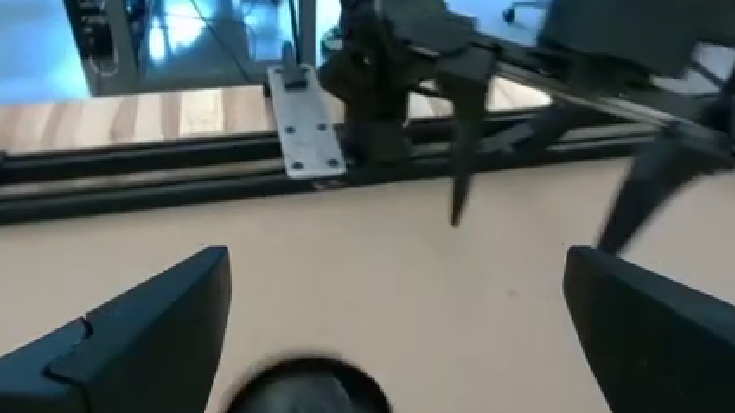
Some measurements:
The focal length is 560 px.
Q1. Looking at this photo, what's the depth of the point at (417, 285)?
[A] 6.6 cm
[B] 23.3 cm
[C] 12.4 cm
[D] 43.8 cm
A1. [D] 43.8 cm

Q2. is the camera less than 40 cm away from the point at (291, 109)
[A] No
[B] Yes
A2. [A] No

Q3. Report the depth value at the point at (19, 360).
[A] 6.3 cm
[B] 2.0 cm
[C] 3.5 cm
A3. [A] 6.3 cm

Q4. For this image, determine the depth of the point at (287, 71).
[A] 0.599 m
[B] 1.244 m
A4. [A] 0.599 m

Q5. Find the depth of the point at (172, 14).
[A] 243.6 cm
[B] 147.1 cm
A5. [A] 243.6 cm

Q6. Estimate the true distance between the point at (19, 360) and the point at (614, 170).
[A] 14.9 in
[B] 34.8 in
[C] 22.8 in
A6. [C] 22.8 in

